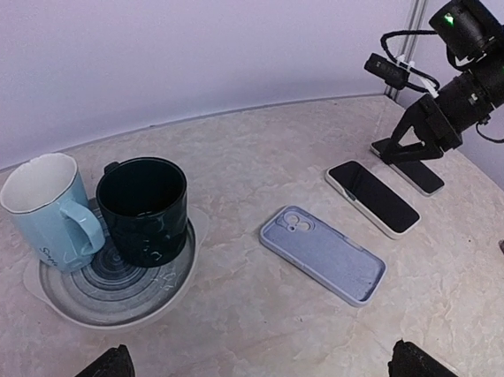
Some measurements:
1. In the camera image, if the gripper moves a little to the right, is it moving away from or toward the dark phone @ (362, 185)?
Toward
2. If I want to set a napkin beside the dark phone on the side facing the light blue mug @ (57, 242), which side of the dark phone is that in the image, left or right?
Left
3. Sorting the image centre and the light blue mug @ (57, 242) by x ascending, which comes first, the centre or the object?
The object
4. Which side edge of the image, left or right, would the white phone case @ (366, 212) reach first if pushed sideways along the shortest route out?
Right
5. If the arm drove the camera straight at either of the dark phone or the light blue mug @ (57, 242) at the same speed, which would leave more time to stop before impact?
The dark phone
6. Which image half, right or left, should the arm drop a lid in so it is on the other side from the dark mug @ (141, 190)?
Right
